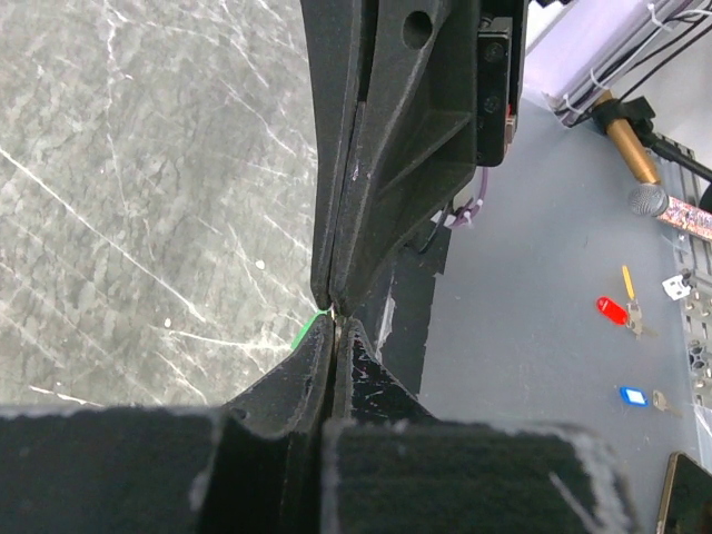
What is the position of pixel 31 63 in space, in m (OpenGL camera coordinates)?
(-0.339, 0.212, -0.502)

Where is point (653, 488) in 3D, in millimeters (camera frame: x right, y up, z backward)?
(340, -253, -537)

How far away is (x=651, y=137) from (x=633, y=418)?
463 mm

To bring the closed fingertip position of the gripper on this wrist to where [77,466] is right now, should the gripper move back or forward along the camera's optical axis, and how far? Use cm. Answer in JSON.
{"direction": "back", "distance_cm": 11.6}

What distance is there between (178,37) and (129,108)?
0.128 meters

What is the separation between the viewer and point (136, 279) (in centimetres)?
44.6

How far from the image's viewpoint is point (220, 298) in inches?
18.30

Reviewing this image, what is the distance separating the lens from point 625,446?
548 mm

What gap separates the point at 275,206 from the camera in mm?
528

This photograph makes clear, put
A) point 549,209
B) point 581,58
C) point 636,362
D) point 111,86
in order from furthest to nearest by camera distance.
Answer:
point 581,58, point 549,209, point 636,362, point 111,86

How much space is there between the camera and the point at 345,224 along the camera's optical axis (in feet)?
0.450

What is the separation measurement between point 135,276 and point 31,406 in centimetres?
13.3

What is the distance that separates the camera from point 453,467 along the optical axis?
0.033 m

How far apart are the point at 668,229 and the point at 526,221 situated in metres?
0.283

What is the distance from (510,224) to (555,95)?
0.951 ft

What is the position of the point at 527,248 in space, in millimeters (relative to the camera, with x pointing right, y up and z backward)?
(224, 24, -623)

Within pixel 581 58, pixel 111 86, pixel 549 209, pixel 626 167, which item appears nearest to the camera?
pixel 111 86

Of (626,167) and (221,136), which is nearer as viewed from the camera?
(221,136)

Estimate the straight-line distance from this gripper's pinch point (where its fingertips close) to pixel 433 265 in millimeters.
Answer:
420

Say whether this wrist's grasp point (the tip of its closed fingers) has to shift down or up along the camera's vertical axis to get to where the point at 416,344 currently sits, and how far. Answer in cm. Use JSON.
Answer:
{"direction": "down", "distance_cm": 6.4}

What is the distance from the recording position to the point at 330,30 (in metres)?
0.137

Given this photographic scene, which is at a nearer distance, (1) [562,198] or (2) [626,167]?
(1) [562,198]

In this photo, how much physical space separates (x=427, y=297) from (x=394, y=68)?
0.423 m

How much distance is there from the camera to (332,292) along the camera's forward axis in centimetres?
14.0

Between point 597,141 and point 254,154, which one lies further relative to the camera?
point 597,141

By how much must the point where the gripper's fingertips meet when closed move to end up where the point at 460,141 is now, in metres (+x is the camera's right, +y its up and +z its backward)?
(0.041, 0.063, -0.021)

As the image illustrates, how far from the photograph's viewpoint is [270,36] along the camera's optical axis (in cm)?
63.3
